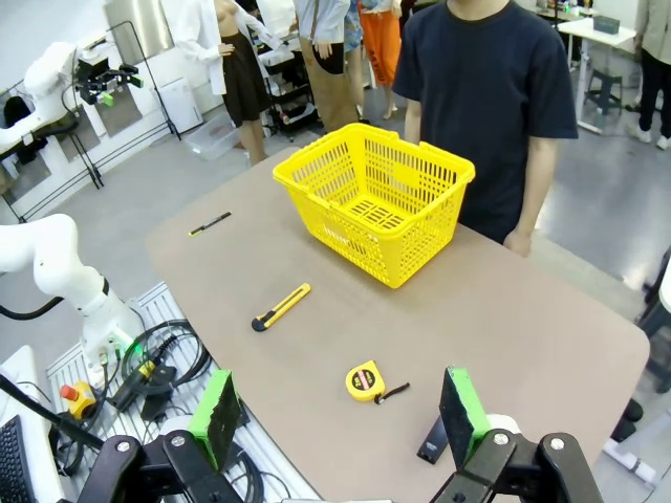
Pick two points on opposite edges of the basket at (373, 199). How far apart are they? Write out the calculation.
Physical size ≈ 37.3 cm
Edge pixels: (309, 144), (451, 239)
Size in the image = √((451 - 309)² + (239 - 144)²) = 171 px
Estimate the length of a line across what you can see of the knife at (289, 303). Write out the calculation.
Physical size ≈ 14.5 cm
Edge pixels: (253, 329), (311, 288)
Size in the image = √((311 - 253)² + (329 - 288)²) = 71 px
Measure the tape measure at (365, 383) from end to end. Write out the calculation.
Physical size ≈ 5.8 cm
Edge pixels: (348, 392), (380, 377)
Size in the image = √((380 - 348)² + (392 - 377)²) = 35 px
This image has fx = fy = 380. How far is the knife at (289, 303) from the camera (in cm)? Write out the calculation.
Depth = focal length × physical size / size in the image = 380 × 14.5 / 71 = 77.6 cm
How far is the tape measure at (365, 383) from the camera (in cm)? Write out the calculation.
Depth = focal length × physical size / size in the image = 380 × 5.8 / 35 = 63.0 cm
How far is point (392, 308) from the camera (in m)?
0.715
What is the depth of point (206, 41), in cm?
193.9
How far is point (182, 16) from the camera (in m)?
1.779
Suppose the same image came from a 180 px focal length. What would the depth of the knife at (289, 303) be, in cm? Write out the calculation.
Depth = focal length × physical size / size in the image = 180 × 14.5 / 71 = 36.8 cm
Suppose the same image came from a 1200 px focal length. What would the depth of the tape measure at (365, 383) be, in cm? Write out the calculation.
Depth = focal length × physical size / size in the image = 1200 × 5.8 / 35 = 198.9 cm
